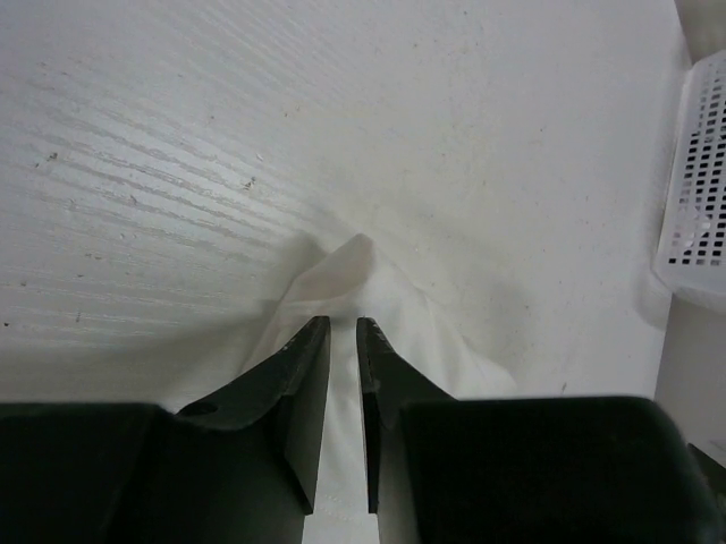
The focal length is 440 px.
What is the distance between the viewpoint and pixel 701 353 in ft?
2.144

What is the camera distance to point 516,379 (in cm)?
30.6

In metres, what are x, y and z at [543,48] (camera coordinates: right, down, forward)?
(0.120, -0.146, 0.277)

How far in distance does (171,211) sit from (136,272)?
2.0cm

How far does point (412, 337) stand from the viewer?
20.0 centimetres

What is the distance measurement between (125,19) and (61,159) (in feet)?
0.134

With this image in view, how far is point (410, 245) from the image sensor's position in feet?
0.682

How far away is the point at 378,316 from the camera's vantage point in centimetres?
18.0

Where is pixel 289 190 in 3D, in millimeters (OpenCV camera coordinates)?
(-23, -31, 158)

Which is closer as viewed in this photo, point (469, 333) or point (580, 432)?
point (580, 432)

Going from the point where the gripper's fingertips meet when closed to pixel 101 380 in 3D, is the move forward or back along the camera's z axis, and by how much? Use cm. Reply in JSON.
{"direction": "back", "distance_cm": 2.8}

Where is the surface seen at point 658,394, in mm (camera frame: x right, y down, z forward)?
(470, 181, 676)

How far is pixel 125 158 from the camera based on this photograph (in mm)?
119

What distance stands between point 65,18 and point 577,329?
1.293 ft

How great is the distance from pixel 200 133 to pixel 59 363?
75 millimetres

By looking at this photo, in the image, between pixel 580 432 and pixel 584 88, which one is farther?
pixel 584 88

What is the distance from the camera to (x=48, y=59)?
0.105 m

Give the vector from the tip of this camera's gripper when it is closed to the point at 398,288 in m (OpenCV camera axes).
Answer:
(0.023, -0.012, 0.038)

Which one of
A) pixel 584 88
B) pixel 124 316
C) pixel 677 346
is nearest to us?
pixel 124 316

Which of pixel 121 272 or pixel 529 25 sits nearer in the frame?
pixel 121 272

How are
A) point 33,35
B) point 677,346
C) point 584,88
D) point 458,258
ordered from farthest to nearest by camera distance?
point 677,346 → point 584,88 → point 458,258 → point 33,35

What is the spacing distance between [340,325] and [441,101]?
121mm

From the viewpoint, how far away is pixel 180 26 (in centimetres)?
12.5

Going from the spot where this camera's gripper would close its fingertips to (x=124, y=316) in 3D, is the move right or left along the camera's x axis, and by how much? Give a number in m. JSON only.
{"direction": "left", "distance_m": 0.060}

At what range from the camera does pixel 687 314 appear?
672mm

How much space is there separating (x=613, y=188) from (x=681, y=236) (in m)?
0.187

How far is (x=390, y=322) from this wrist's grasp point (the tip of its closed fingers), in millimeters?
42
